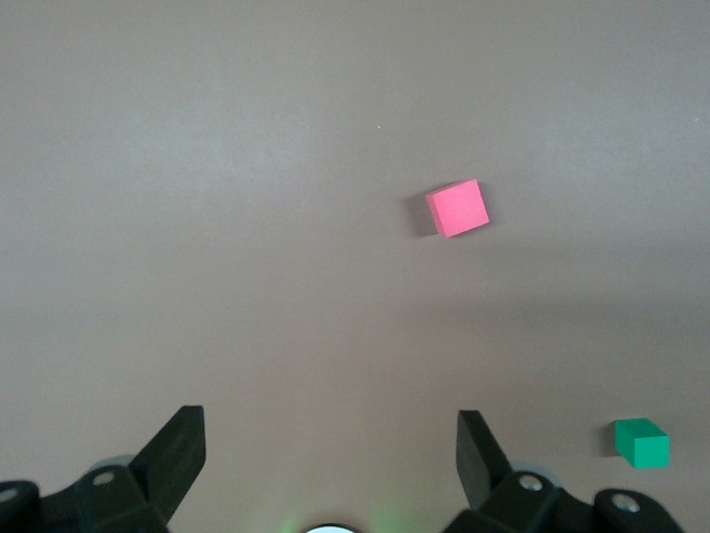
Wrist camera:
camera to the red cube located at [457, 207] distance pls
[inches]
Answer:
Depth: 22.0 inches.
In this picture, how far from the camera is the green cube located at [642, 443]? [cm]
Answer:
62.0 centimeters, roughly.
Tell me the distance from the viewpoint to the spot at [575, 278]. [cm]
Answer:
62.8 centimeters from the camera.
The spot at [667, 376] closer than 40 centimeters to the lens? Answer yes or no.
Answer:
No
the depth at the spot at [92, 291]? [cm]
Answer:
It's roughly 64.6 centimeters from the lens.
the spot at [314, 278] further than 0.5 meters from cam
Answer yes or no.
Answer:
Yes
